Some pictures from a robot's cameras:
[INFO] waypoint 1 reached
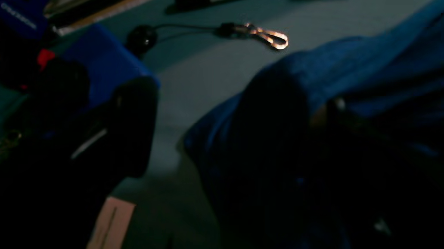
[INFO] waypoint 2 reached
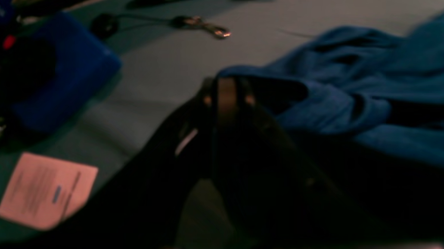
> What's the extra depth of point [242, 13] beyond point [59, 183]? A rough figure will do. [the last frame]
around 5 cm
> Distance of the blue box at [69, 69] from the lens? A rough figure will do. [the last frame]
around 26 cm
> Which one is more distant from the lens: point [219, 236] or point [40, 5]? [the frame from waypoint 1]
point [40, 5]
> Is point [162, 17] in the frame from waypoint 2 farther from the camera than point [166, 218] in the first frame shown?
yes
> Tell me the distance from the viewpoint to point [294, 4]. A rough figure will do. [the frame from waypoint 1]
around 26 cm
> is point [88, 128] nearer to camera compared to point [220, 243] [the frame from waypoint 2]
no
